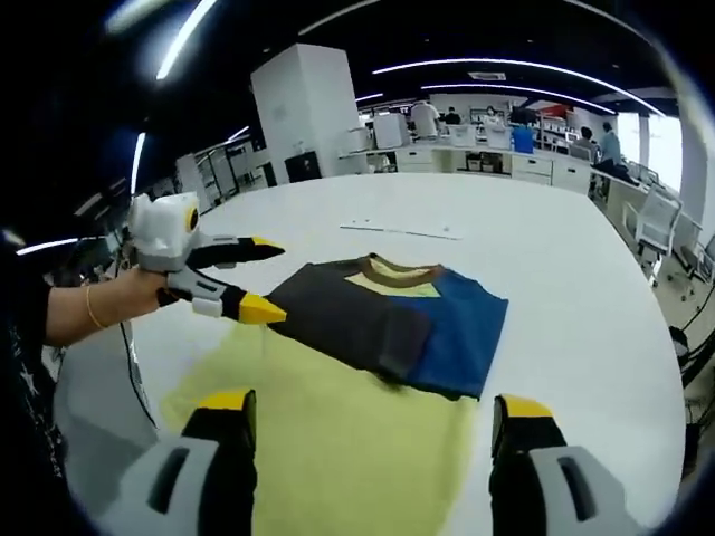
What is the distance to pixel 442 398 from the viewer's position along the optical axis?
0.198 meters

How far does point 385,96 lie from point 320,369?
6.947 meters

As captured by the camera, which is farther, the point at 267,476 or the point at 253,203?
the point at 253,203

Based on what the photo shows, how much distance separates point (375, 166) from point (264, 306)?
348.8cm

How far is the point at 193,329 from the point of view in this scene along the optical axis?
34.3 centimetres

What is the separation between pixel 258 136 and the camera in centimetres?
264.8

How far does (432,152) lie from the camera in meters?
1.951

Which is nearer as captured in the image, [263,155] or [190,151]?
[263,155]

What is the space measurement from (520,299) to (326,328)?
263 mm

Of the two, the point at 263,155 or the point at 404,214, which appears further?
the point at 263,155

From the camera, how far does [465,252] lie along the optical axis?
388mm

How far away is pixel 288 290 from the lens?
36.7cm

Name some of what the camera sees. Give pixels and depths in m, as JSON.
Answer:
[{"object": "white table", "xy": [559, 257], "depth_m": 0.330}]

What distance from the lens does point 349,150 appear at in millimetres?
2377

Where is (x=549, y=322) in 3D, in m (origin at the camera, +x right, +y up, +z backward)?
(0.229, -0.046, -0.234)

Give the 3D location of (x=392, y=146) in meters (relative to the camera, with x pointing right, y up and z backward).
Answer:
(0.243, 1.448, -2.126)

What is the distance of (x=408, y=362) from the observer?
233mm

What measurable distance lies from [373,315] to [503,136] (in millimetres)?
2315
